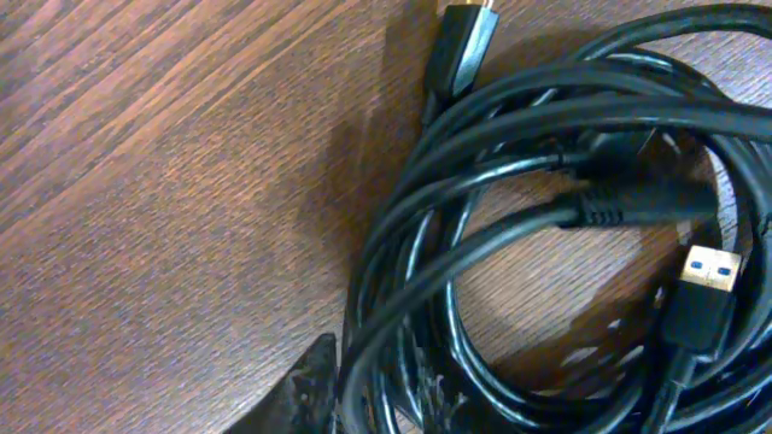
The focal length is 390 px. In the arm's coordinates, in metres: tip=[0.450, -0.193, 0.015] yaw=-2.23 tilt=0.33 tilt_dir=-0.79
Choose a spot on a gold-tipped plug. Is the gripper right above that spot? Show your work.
Gold-tipped plug: pixel (465, 36)
Where the gripper would land: (383, 356)
Gap right in the picture: about 0.020 m
Gap up in the picture: about 0.077 m
Picture right, in the arm's axes = (cos(yaw), sin(yaw)) = (cos(-2.23), sin(-2.23)) = (-0.612, -0.790)
Picture up, in the arm's axes = (-sin(yaw), cos(yaw)) = (0.790, -0.612)
Move = gap right * picture right + gap up * picture up = 0.020 * (-0.612, -0.790) + 0.077 * (0.790, -0.612) = (0.049, -0.063) m
Goal = tip + move = (0.450, -0.193) + (0.049, -0.063) = (0.499, -0.256) m
Distance to move = sqrt(0.049^2 + (-0.063)^2) = 0.080 m
Lined up (within 0.02 m)? 0.080 >= 0.02, so no
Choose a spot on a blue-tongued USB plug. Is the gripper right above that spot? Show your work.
Blue-tongued USB plug: pixel (706, 275)
Where the gripper would land: (383, 356)
Gap right in the picture: about 0.091 m
Gap up in the picture: about 0.017 m
Picture right, in the arm's axes = (cos(yaw), sin(yaw)) = (cos(-2.23), sin(-2.23)) = (-0.612, -0.790)
Picture up, in the arm's axes = (-sin(yaw), cos(yaw)) = (0.790, -0.612)
Move = gap right * picture right + gap up * picture up = 0.091 * (-0.612, -0.790) + 0.017 * (0.790, -0.612) = (-0.042, -0.082) m
Goal = tip + move = (0.450, -0.193) + (-0.042, -0.082) = (0.408, -0.275) m
Distance to move = sqrt((-0.042)^2 + (-0.082)^2) = 0.092 m
Lined up (within 0.02 m)? 0.092 >= 0.02, so no
